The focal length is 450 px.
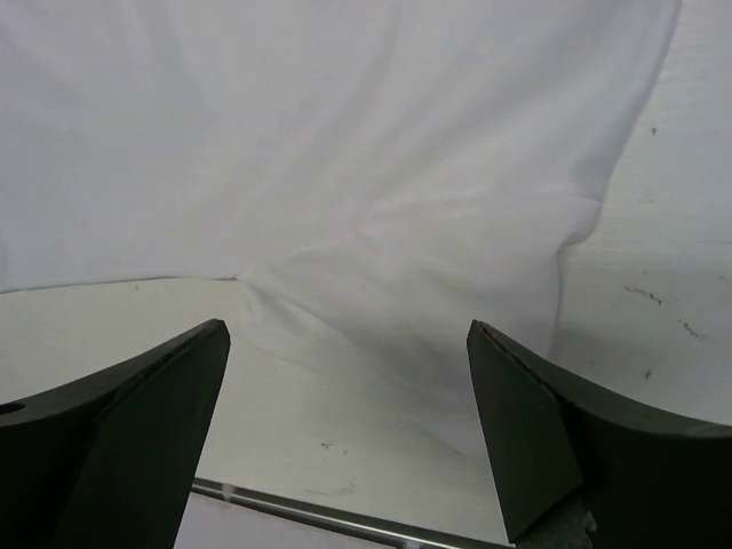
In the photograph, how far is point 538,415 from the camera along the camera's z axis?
9.1cm

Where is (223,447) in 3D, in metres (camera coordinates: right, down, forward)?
(-0.093, 0.108, 0.290)

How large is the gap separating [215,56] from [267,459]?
0.23 m

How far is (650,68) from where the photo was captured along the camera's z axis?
0.17m

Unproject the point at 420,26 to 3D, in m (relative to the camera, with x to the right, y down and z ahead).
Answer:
(0.023, -0.110, 0.192)

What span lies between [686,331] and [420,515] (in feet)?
0.54

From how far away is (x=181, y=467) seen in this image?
0.11m

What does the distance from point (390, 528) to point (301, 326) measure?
13.0cm

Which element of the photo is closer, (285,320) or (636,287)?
(636,287)

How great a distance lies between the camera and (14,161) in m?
0.29

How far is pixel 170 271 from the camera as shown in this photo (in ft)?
0.89

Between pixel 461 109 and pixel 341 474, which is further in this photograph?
pixel 341 474

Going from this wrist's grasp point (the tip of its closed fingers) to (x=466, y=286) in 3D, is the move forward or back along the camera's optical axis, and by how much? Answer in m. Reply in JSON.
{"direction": "forward", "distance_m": 0.063}

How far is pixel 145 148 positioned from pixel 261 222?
0.09 m

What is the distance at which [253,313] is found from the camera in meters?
0.26

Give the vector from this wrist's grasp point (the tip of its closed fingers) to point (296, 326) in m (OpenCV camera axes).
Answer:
(-0.032, 0.009, 0.100)

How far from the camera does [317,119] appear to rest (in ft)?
0.71

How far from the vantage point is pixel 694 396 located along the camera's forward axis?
0.19m

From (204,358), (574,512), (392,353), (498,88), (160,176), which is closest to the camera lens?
(574,512)

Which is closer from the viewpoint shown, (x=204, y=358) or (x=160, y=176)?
(x=204, y=358)

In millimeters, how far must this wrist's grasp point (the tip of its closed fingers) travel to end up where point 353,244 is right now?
85

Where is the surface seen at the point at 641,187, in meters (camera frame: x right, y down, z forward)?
(0.111, -0.038, 0.179)

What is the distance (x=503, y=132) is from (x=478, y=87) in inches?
0.86

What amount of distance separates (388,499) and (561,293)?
152mm

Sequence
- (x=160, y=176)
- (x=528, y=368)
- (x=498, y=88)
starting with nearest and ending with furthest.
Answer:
(x=528, y=368) < (x=498, y=88) < (x=160, y=176)

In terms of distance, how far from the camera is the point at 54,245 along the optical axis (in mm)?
300

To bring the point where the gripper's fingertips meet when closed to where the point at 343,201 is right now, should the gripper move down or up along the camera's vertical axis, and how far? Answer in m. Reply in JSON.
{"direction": "up", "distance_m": 0.056}
